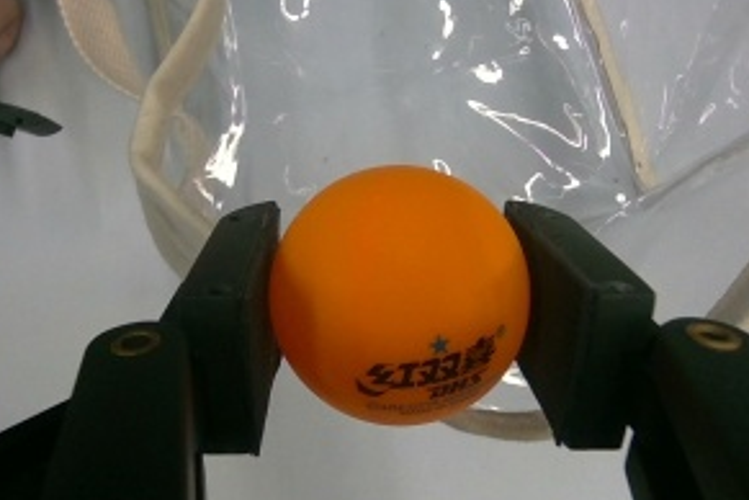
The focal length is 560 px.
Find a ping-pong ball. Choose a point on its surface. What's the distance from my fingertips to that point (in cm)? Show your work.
Where the fingertips would meet: at (395, 292), depth ≈ 11.2 cm
Ping-pong ball: at (400, 282), depth ≈ 8.3 cm
Forward = object depth - fingertip depth = 8.3 - 11.2 = -2.9 cm
Right of the fingertips ≈ -0.2 cm
Down from the fingertips ≈ -0.3 cm
Total distance = sqrt(forward^2 + right^2 + down^2) = sqrt((-2.9)^2 + (-0.2)^2 + (-0.3)^2) = 2.9 cm
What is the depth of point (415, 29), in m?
0.323
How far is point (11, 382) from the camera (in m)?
0.335
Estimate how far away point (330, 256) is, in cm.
8.6
